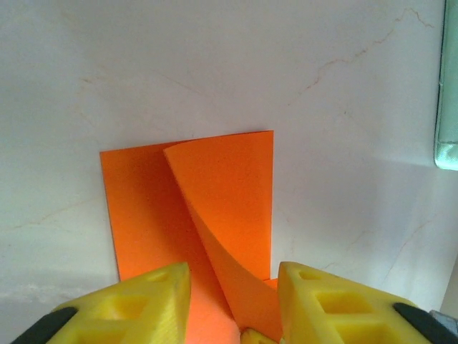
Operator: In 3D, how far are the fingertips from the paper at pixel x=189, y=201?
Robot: 0.060 m
